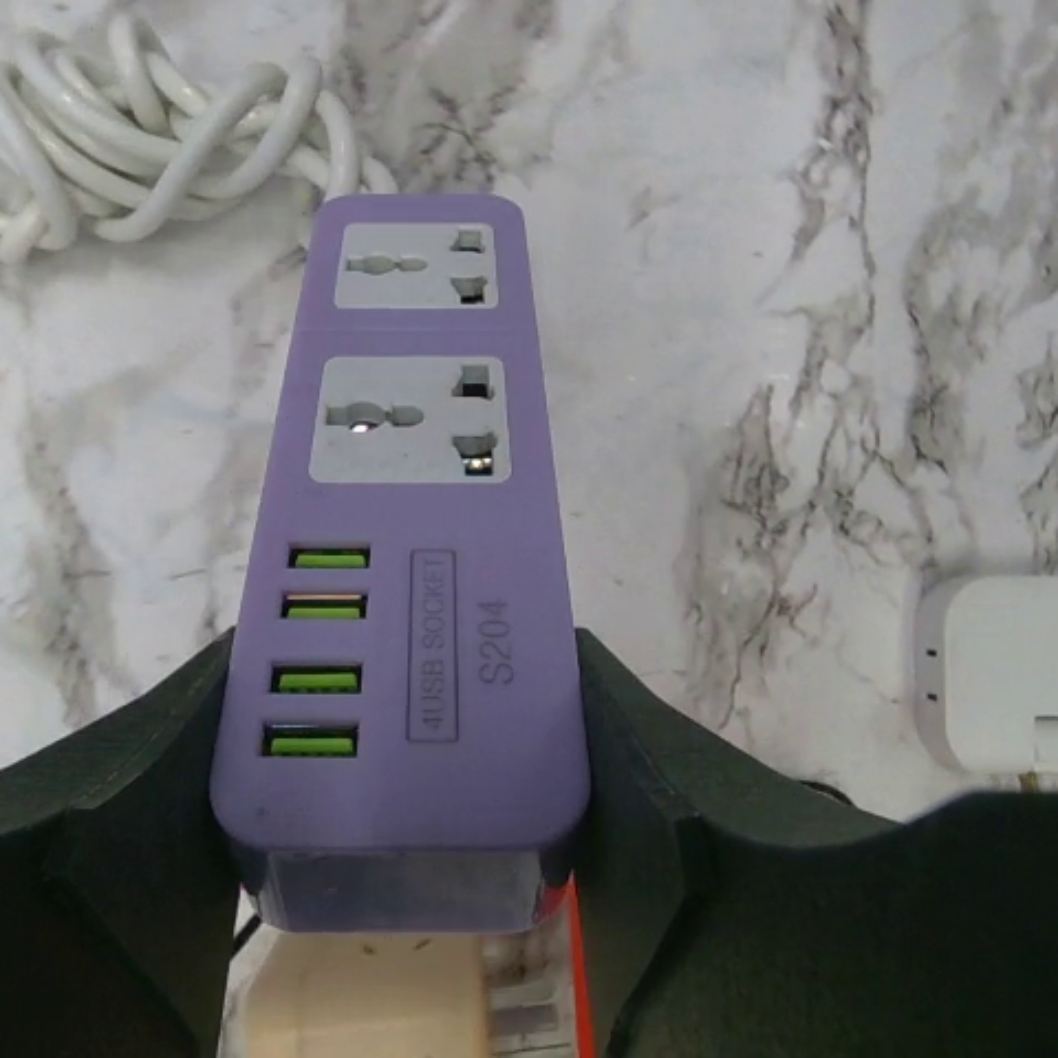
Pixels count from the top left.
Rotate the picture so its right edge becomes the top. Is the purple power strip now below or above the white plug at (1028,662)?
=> Below
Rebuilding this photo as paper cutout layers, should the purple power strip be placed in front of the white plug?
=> Yes
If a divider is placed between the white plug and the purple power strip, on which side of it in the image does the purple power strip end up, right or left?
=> Left
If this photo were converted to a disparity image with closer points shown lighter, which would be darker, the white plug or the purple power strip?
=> The white plug
